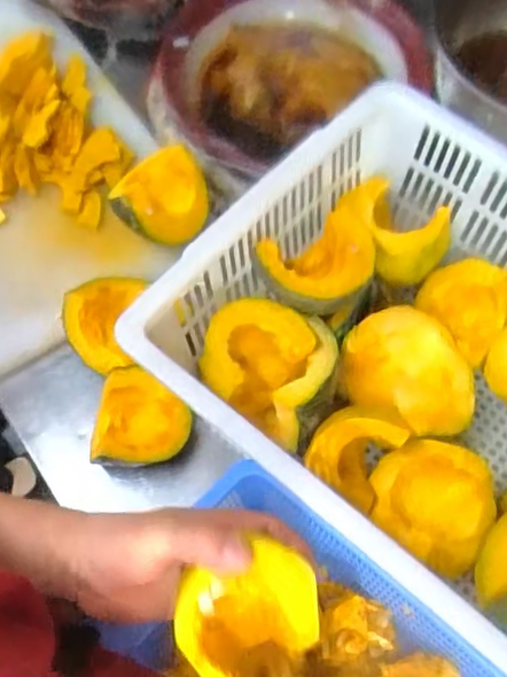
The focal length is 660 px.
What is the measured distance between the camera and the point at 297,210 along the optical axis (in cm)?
64.9

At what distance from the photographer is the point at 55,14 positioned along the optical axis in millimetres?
869

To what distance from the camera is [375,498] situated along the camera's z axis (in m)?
0.59

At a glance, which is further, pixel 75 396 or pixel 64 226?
pixel 64 226

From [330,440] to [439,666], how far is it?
0.20 m

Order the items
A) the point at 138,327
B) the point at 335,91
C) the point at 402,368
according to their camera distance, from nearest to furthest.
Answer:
the point at 138,327, the point at 402,368, the point at 335,91

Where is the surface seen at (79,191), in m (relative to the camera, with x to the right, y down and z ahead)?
(-0.189, -0.156, 0.759)

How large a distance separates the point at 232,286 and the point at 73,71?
0.39m

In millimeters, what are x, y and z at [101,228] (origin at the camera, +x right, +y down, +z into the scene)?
(-166, -115, 754)

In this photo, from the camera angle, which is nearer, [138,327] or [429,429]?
[138,327]

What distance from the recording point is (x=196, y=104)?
0.77 m

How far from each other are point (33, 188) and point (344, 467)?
0.46 metres

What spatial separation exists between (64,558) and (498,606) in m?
0.33

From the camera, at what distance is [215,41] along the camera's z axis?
33.17 inches

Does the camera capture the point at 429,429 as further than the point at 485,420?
No

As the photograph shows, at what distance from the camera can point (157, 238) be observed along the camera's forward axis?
0.71 meters

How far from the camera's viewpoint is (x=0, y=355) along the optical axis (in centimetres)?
69.3

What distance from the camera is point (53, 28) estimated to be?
897mm

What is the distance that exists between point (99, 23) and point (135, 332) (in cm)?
52.5

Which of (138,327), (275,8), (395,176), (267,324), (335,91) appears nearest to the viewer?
(138,327)

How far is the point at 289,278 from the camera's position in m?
0.57

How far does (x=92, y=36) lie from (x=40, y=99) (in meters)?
0.14

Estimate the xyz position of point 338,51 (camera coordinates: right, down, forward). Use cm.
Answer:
(9.8, -32.2, 82.2)
